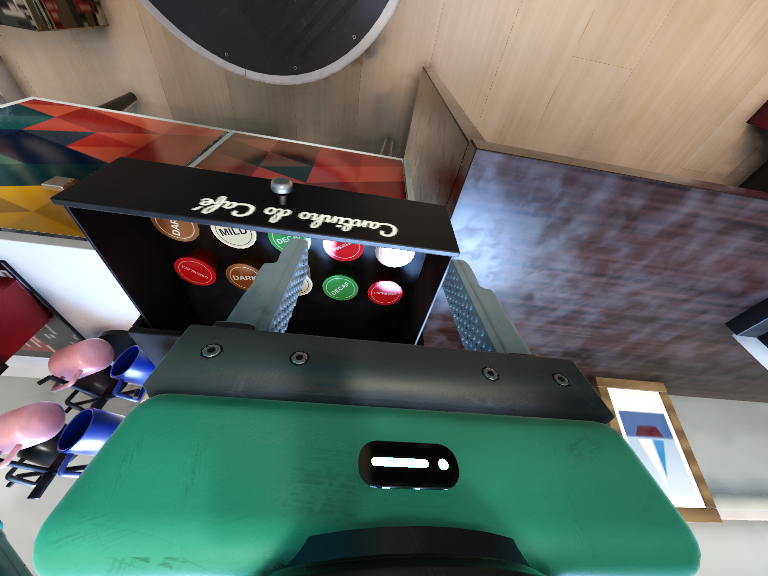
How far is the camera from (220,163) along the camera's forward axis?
0.553 m

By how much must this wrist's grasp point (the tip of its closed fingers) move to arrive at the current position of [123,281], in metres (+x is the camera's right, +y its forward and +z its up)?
(-0.251, 0.111, -0.007)

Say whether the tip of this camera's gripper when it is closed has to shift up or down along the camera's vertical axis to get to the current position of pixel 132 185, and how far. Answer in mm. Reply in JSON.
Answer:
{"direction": "up", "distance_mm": 71}

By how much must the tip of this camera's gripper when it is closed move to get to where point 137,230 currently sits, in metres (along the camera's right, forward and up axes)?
(-0.246, 0.121, 0.045)

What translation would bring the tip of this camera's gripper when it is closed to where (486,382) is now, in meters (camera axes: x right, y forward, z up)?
(0.029, -0.091, -0.038)

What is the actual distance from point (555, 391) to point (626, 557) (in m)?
0.033

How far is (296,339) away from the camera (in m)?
0.075

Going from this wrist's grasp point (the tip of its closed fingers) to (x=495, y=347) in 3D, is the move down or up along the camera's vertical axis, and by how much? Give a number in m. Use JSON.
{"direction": "down", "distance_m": 0.036}

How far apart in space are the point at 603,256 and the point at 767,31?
37.53 inches

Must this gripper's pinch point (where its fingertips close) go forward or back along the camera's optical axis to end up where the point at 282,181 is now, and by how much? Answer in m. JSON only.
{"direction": "forward", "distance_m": 0.072}

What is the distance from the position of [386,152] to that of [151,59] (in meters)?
0.695

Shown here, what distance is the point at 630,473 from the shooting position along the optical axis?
0.058m

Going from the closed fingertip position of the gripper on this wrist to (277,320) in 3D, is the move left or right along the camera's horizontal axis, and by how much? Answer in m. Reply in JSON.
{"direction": "left", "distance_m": 0.036}

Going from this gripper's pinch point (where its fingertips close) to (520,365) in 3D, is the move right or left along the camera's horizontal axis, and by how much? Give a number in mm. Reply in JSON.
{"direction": "right", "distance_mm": 42}

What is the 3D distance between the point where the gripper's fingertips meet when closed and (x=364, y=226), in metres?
0.090

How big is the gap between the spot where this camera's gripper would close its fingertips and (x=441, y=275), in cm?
12.1

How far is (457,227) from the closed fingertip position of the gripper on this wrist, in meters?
0.279

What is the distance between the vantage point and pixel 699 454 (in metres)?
0.774

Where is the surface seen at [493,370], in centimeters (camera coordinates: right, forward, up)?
(3.0, 7.7, -2.3)

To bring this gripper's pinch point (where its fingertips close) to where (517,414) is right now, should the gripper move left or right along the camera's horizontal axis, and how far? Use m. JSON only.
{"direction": "right", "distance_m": 0.035}
